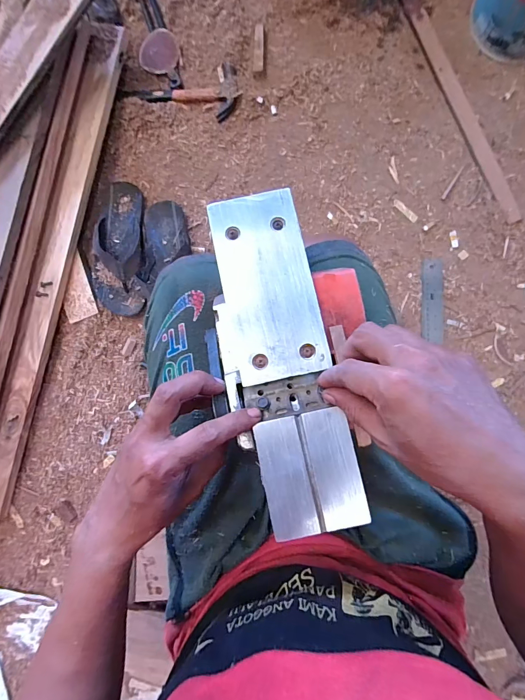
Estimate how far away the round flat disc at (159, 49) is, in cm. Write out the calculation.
Opposite edges: (159, 28), (159, 75)
Physical size ≈ 10.0 cm
Apparent size = 75 - 28 = 47 px
Focal length ≈ 350 px
Depth = focal length × physical size / apparent size = 350 × 10.0 / 47 = 74.5 cm
